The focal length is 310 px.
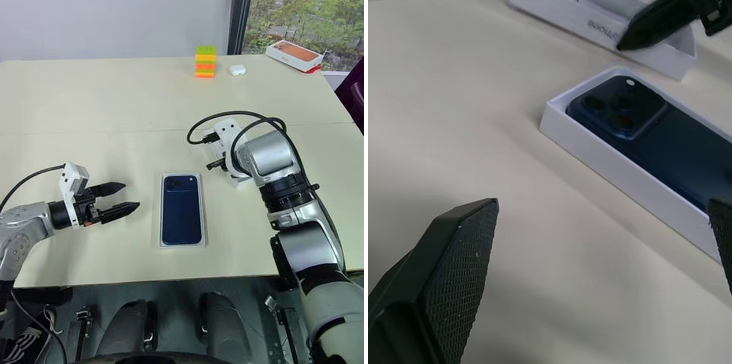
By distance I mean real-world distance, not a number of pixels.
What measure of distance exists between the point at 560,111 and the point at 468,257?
0.11 meters

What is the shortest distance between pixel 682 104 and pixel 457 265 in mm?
191

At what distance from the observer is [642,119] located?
18.0 cm

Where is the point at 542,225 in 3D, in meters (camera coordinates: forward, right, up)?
(0.136, -0.003, -0.019)

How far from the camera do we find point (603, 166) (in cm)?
16.4

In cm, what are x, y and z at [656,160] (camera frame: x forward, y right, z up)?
(15.9, 5.7, 1.2)

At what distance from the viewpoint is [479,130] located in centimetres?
16.6

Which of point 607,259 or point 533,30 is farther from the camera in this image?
point 533,30

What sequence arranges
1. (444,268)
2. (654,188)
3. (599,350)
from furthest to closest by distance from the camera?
(654,188)
(599,350)
(444,268)

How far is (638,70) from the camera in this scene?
268 mm

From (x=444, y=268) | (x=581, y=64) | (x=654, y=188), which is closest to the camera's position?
(x=444, y=268)

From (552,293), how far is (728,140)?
159mm

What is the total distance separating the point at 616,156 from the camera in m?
0.16

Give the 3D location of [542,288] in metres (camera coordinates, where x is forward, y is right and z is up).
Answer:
(0.115, -0.003, -0.040)

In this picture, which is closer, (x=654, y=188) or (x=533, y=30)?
(x=654, y=188)

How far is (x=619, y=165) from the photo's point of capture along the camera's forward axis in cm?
15.7

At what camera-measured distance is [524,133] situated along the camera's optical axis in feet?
0.57

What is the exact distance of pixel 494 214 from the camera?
3.88 inches

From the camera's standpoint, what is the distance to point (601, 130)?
0.541ft

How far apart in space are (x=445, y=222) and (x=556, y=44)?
0.727 ft

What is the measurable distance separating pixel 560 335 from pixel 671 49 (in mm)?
248

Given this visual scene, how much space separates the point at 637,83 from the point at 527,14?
135mm

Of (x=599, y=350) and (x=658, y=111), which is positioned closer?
(x=599, y=350)
